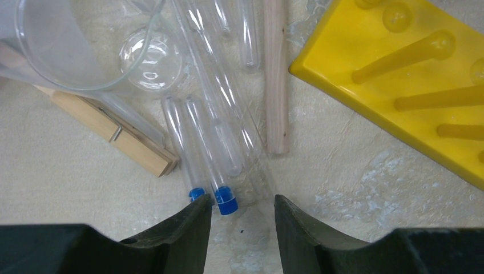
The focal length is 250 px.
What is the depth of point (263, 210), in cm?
17.6
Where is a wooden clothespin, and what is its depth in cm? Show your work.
Pixel: (109, 126)
Opposite edges: (58, 90), (171, 170)
Size in the image = sqrt((171 - 58)^2 + (170 - 90)^2) = 138 px
True size: about 9.0 cm
Depth = focal length * true size / size in the image = 250 * 9.0 / 138 = 16.3 cm
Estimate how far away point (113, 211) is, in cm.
18.0
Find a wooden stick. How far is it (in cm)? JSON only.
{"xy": [277, 75], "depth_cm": 16.4}
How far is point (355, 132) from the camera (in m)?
0.170
